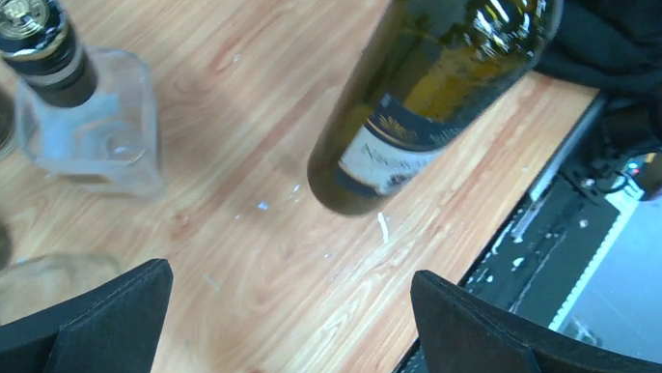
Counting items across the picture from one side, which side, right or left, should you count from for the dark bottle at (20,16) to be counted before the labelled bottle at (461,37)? left
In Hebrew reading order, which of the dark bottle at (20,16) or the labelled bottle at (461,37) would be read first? the labelled bottle
